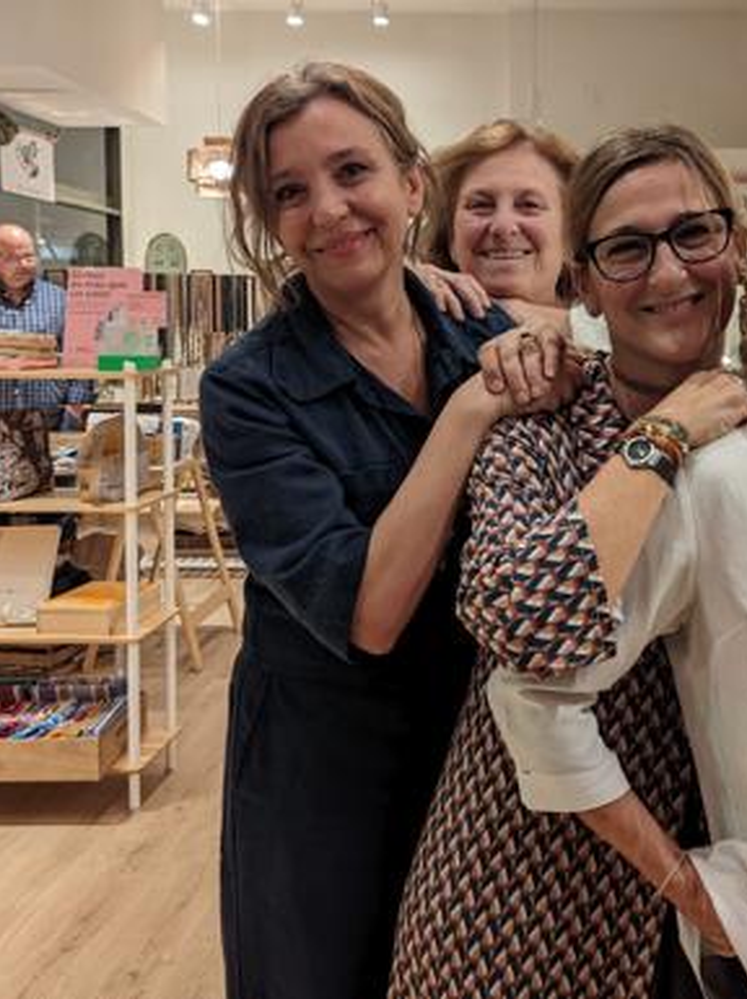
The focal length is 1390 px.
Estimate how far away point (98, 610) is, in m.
4.250
